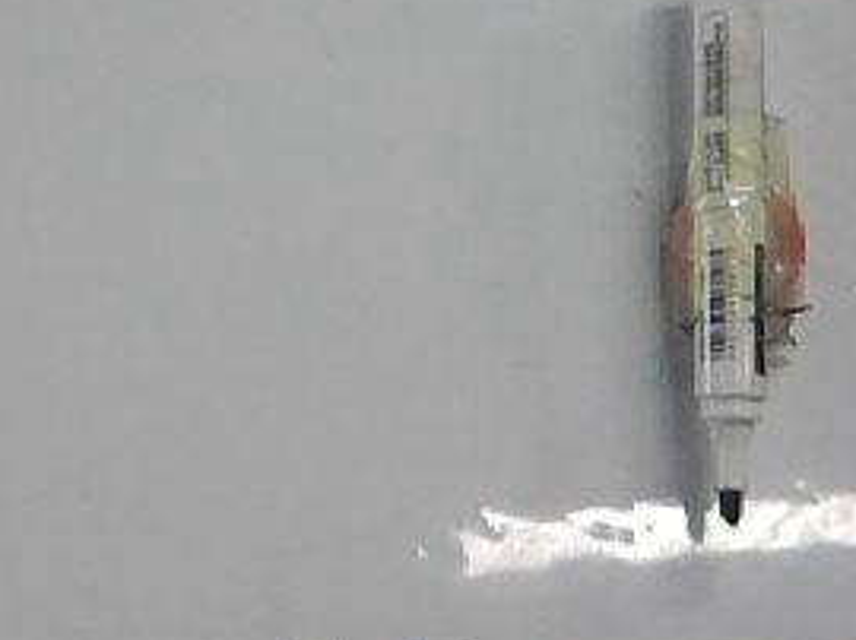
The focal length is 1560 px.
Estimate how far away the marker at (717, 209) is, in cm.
31.6
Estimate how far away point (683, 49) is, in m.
0.36
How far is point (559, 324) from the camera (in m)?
0.35
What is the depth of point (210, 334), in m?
0.34
